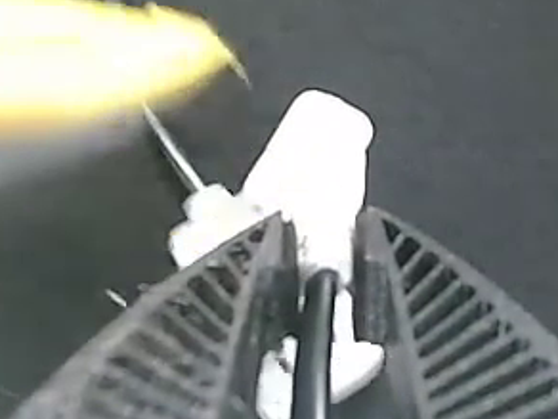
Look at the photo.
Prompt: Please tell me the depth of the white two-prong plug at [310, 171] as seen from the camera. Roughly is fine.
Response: approx. 5 inches

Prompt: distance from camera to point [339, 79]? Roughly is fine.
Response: approx. 9 inches

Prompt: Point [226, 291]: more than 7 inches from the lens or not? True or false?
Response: false

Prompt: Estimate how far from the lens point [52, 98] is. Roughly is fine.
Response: approx. 5 inches

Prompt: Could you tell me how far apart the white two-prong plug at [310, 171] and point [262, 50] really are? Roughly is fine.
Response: approx. 4 inches

